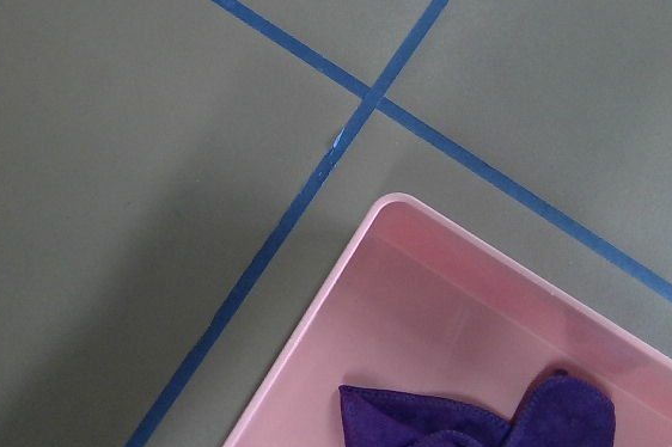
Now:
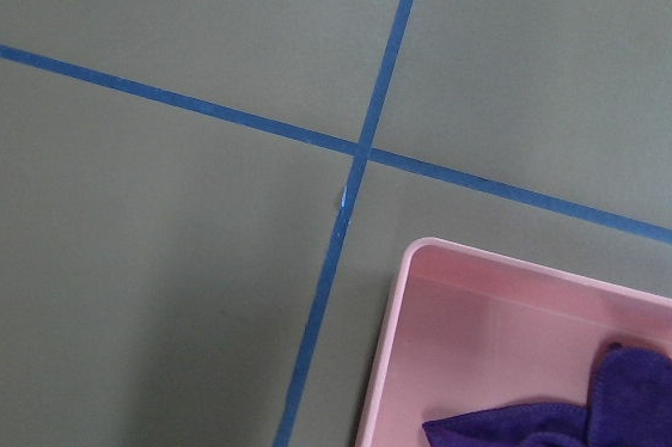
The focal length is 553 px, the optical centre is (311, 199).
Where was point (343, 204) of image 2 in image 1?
[335, 145]
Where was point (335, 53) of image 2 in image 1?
out of view
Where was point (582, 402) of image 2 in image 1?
[508, 416]
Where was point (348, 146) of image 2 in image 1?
[360, 87]
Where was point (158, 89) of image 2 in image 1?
out of view
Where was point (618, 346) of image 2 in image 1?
[564, 373]
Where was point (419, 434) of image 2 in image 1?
[333, 395]
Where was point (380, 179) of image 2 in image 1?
[381, 132]
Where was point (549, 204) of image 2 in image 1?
[544, 212]
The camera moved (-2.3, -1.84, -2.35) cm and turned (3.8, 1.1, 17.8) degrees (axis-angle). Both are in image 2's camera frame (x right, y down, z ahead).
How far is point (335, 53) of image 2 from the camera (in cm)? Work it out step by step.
Match in image 1: out of view, so can't triangulate
Estimated depth ≈ 42.8 cm
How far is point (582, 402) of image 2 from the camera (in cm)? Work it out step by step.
Match in image 1: (508, 416)
Lens distortion: small
With the camera's turn undone = (508, 416) rotated by (-3.8, -1.1, -17.8) degrees = (564, 386)
Parallax in x = 564 - 582 = -18 px
Pixels from centre = 564 - 311 = 253 px
Depth = (focal length × move right - pixels from centre × move ahead) / parallax = (553 × (-2.3) - 253 × (-2.35)) / (-18) = (-1271.9 - (-594.55)) / (-18) = -677.35 / (-18) = 37.6 cm
